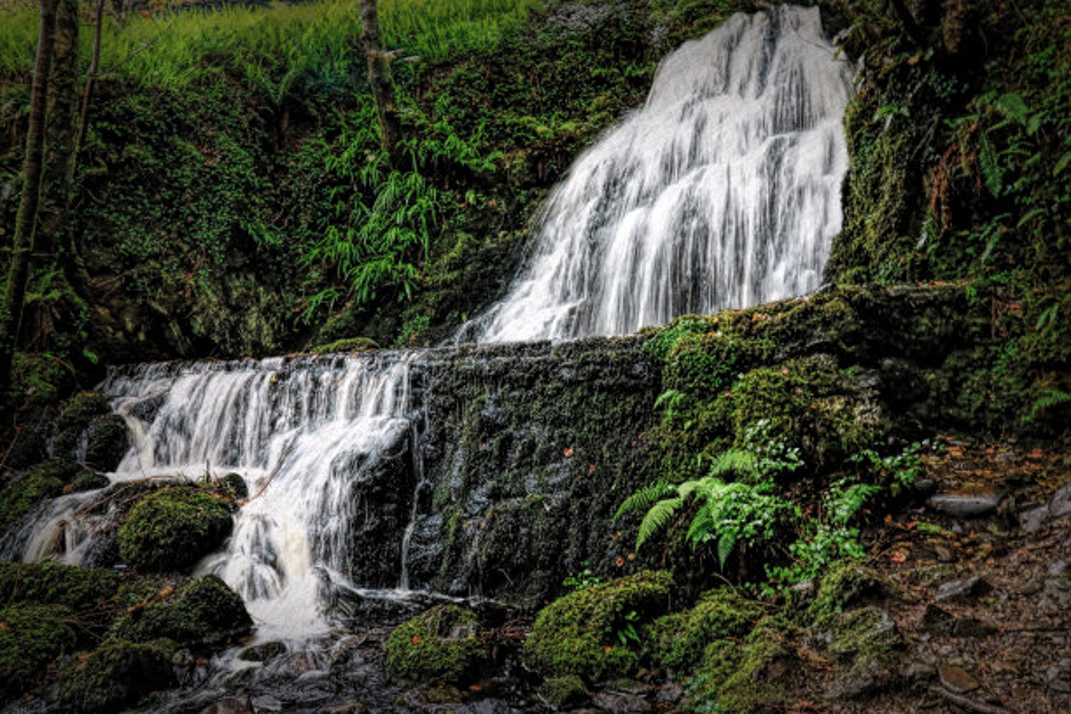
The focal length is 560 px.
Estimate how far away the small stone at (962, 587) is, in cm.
285.0
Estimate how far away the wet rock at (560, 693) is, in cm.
337.5
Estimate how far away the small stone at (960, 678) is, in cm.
238.3
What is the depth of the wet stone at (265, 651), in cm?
434.8
